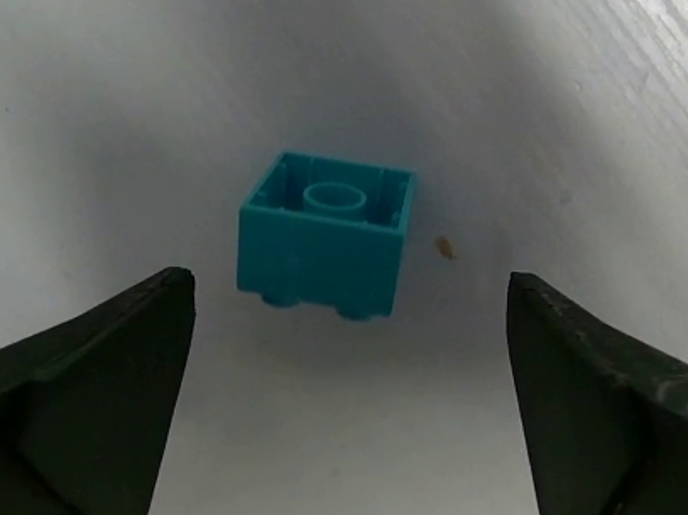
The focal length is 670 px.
### Point (458,448) vs point (550,119): is the first one farther from the camera? (yes/no)
yes

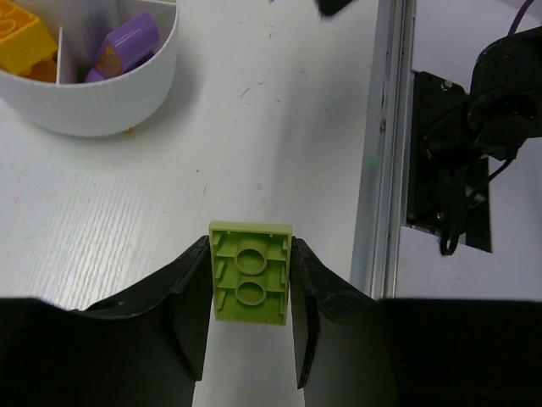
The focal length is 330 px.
### Point (484,41) vs point (190,158): is the first one farther from the camera? (yes/no)
yes

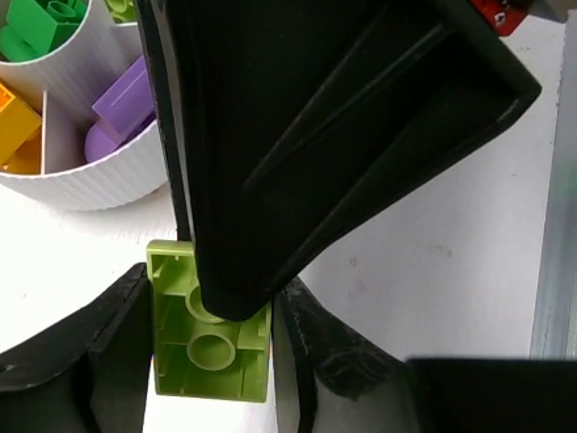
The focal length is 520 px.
### Point (500,127) vs point (523,55): is the first one farther from the camera? (yes/no)
no

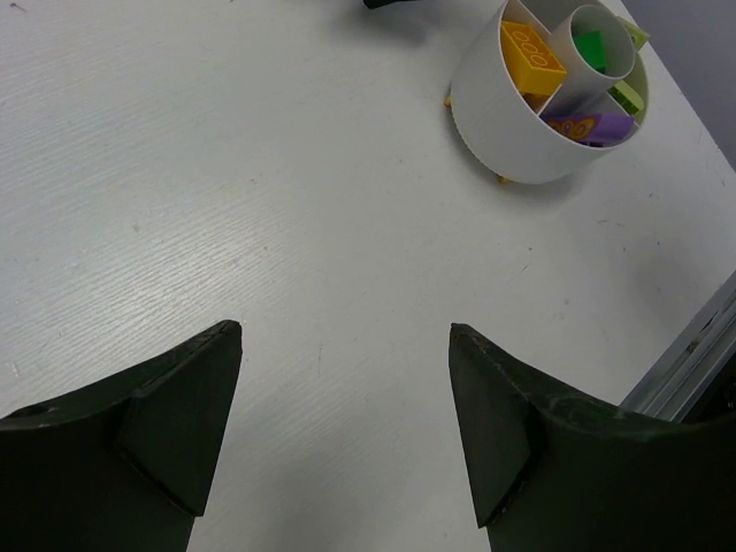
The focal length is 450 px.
### Point (273,311) vs point (511,184): is the first one farther from the camera? (yes/no)
no

